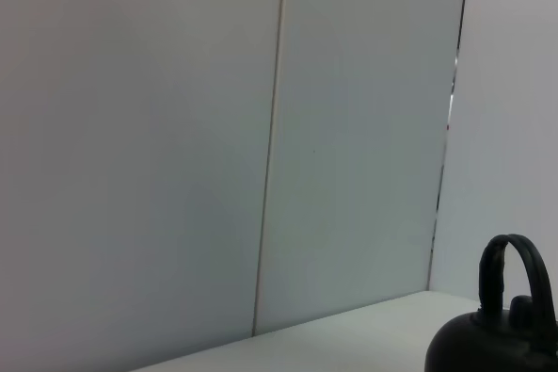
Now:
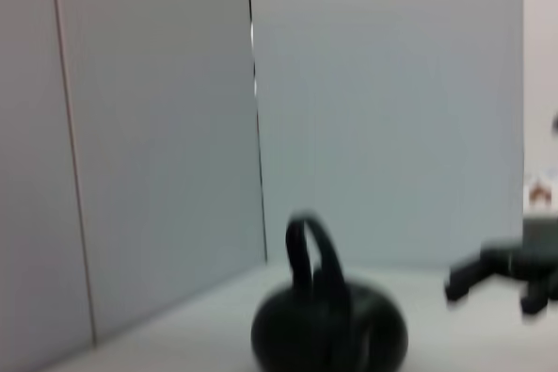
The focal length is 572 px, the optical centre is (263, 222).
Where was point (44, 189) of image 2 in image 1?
[236, 175]
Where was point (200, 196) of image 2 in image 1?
[376, 207]
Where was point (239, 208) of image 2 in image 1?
[412, 227]
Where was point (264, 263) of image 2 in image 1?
[426, 290]
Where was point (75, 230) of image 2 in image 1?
[256, 219]
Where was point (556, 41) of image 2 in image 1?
out of view
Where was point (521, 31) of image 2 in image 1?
out of view
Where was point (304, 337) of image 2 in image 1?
out of view
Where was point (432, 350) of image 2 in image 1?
out of view
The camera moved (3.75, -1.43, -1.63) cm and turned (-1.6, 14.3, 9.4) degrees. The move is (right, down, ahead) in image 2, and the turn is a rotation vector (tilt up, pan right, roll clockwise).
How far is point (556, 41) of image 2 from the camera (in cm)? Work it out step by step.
Same point in image 1: out of view, so can't triangulate
Depth ≈ 193.8 cm
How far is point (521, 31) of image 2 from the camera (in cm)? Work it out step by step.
Same point in image 1: out of view, so can't triangulate
Depth ≈ 75.6 cm
